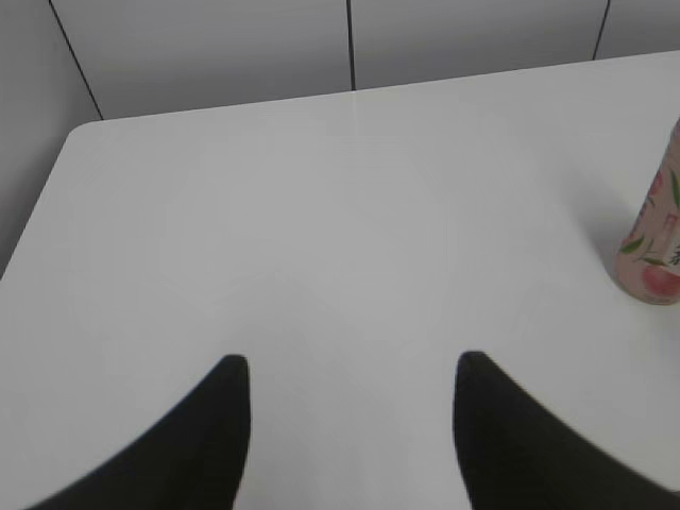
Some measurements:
Which one's further back, the spot at pixel column 361, row 250 or the spot at pixel column 2, row 154? Format: JSON
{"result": "spot at pixel column 2, row 154"}
Taking depth into account, what's the distance between the spot at pixel column 2, row 154 and the spot at pixel column 508, row 262 in inches? A rough figure will do. Format: JSON
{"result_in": 22}
Tell me if the spot at pixel column 508, row 262 is nearer to the camera than 40 inches. Format: JSON
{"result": true}
Tell me if the spot at pixel column 176, row 289 is beyond 40 inches from the camera. Format: JSON
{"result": false}
